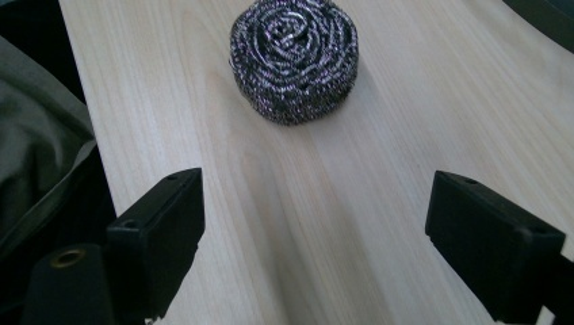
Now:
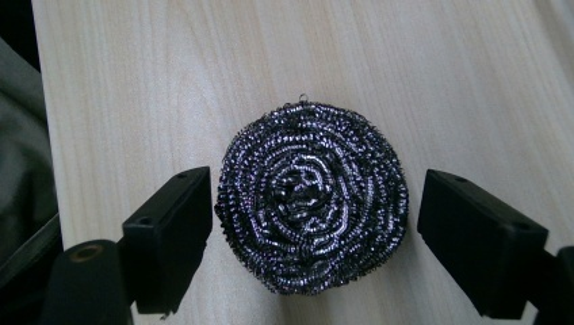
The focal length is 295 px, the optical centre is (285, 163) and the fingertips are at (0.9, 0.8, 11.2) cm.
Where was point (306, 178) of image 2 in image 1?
[289, 24]
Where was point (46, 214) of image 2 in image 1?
[51, 184]
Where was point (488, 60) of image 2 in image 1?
out of view
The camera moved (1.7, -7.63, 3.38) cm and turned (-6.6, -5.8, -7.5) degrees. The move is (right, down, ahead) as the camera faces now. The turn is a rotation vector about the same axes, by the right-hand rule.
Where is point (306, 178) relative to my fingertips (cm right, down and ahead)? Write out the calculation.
In image 1: (289, 24)
Lens distortion: small
Without the rotation = (289, 24) rotated by (6.6, 5.8, 7.5) degrees = (342, -18)
Parallax in y = -18 - 178 = -196 px
Pixels from centre = -18 - 163 = -181 px
Depth = (focal length * move down - pixels from centre * move ahead) / parallax = (295 * (-7.63) - (-181) * 3.38) / (-196) = (-2250.85 - (-611.78)) / (-196) = -1639.07 / (-196) = 8.4 cm
Right of the camera = (x - centre x) * depth / focal length = (306 - 285) * 8.4 / 295 = 0.6 cm
Down from the camera = (y - centre y) * depth / focal length = (178 - 163) * 8.4 / 295 = 0.4 cm
From the fingertips = (right, down, depth) - fingertips = (0.6, 0.4, 8.4) - (0.9, 0.8, 11.2) = (-0.3, -0.4, -2.8) cm
Between the fingers? maybe
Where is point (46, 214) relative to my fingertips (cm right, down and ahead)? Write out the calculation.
In image 1: (51, 184)
Lens distortion: small
Without the rotation = (51, 184) rotated by (6.6, 5.8, 7.5) degrees = (97, 123)
Parallax in y = 123 - 214 = -91 px
Pixels from centre = 123 - 163 = -40 px
Depth = (focal length * move down - pixels from centre * move ahead) / parallax = (295 * (-7.63) - (-40) * 3.38) / (-91) = (-2250.85 - (-135.2)) / (-91) = -2115.65 / (-91) = 23.2 cm
Right of the camera ≈ -19.0 cm
Down from the camera ≈ 4.1 cm
From the fingertips = (right, down, depth) - fingertips = (-19.0, 4.1, 23.2) - (0.9, 0.8, 11.2) = (-19.9, 3.3, 12.0) cm
Between the fingers? no
